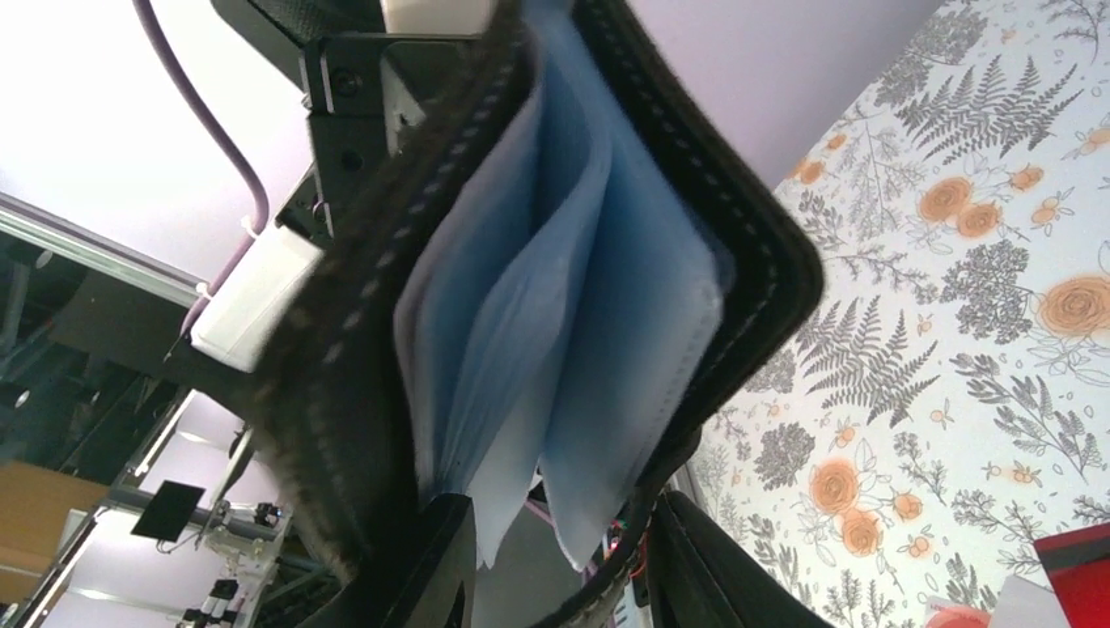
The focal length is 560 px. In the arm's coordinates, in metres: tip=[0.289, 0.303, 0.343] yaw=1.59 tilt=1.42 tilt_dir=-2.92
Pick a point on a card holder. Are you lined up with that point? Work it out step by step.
Card holder: pixel (577, 262)
Going straight down, the gripper lands: below the picture
Offset right in the picture ≈ 0.037 m
Offset up in the picture ≈ 0.010 m
Picture right, in the arm's axes = (cos(yaw), sin(yaw)) = (cos(1.59), sin(1.59)) = (-0.019, 1.000)
Picture up, in the arm's axes = (-sin(yaw), cos(yaw)) = (-1.000, -0.019)
Move = offset right * picture right + offset up * picture up = 0.037 * (-0.019, 1.000) + 0.010 * (-1.000, -0.019) = (-0.011, 0.037) m
New position = tip + move = (0.289, 0.303) + (-0.011, 0.037) = (0.278, 0.340) m
Length of the move = sqrt((-0.011)^2 + 0.037^2) = 0.039 m
Lined up (within 0.02 m)? 0.039 >= 0.02, so no
